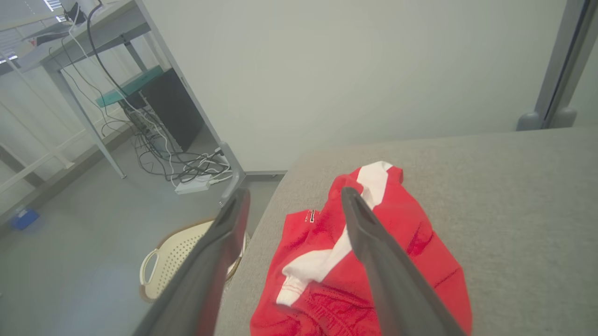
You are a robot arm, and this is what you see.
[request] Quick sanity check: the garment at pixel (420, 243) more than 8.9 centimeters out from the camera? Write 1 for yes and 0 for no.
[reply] 1
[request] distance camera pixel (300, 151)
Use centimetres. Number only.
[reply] 83.9
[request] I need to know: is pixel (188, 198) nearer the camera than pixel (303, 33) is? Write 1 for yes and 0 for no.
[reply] 0
